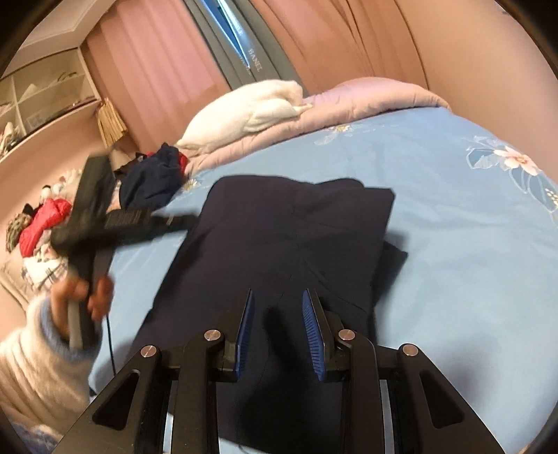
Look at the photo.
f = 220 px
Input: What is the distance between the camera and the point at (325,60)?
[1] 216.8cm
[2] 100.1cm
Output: 2
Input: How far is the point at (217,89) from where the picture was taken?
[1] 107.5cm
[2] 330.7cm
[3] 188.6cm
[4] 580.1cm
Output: 1
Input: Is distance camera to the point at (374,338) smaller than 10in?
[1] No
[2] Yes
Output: 2
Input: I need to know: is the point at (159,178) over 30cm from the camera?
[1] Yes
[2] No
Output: 1
